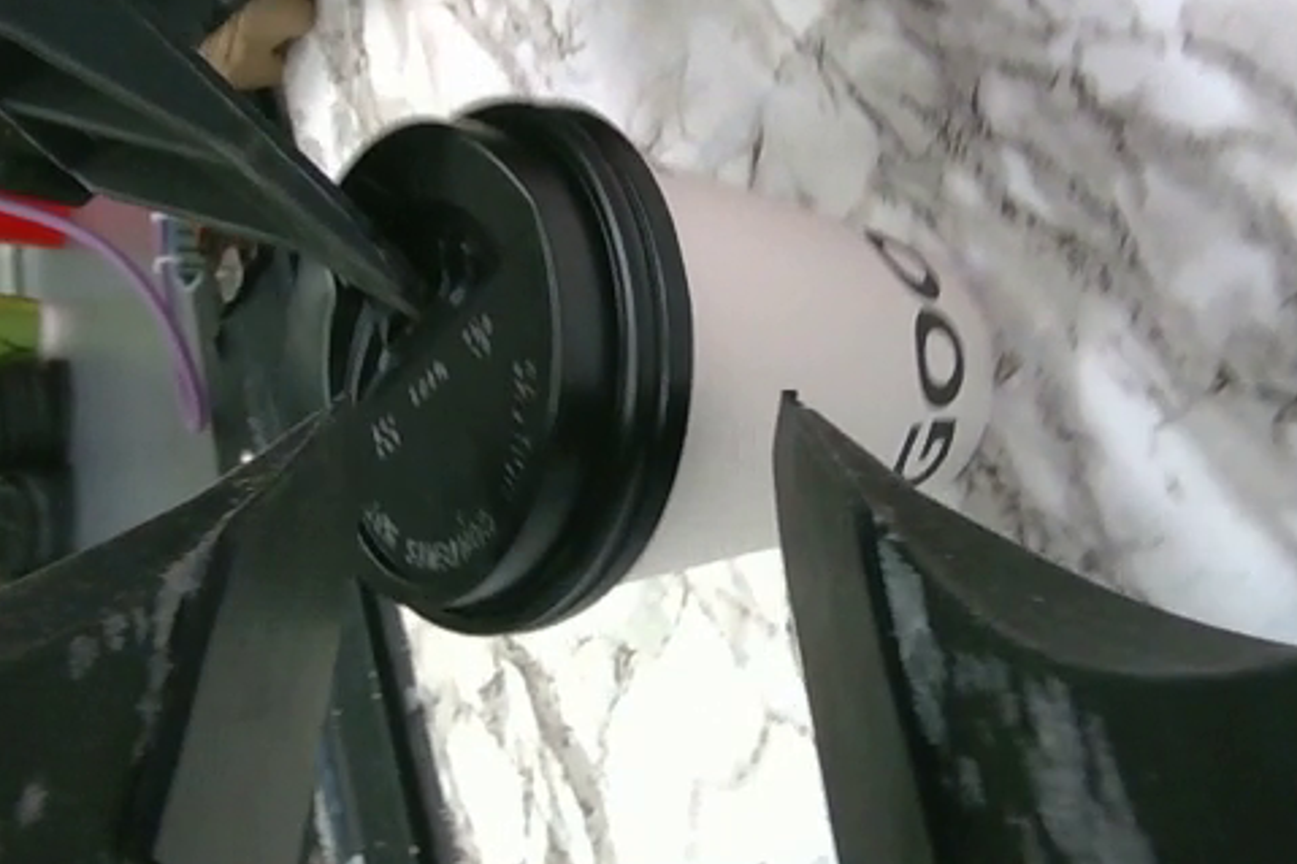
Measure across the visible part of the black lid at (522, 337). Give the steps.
Actual size ≈ 7.9 cm
Edges: (510, 103), (537, 623)
Size in pixels = √((537 − 510)² + (623 − 103)²) = 521 px
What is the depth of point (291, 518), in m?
0.118
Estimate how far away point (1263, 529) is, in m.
0.182
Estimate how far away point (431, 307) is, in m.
0.170
